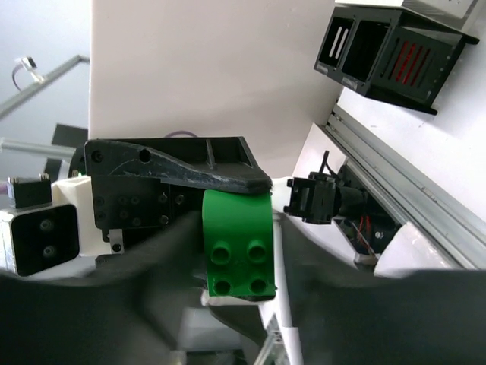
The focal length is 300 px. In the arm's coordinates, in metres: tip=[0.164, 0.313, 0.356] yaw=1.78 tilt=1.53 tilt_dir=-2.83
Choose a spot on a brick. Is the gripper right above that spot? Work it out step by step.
Brick: at (238, 243)
Where the gripper would land: right of the picture
Gap right in the picture ≈ 0.005 m (measured parallel to the ground, though from here the point appears left of the landing spot)
Gap up in the picture ≈ -0.015 m
Picture right, in the arm's axes = (cos(yaw), sin(yaw)) = (cos(1.78), sin(1.78)) = (-0.208, 0.978)
Picture up, in the arm's axes = (-sin(yaw), cos(yaw)) = (-0.978, -0.208)
Move = gap right · picture right + gap up · picture up = 0.005 · (-0.208, 0.978) + (-0.015) · (-0.978, -0.208) = (0.014, 0.008) m
Target = tip + move = (0.164, 0.313) + (0.014, 0.008) = (0.178, 0.321) m
Distance to move = √(0.014² + 0.008²) = 0.016 m
Lined up (within 0.02 m)? 0.016 < 0.02, so yes
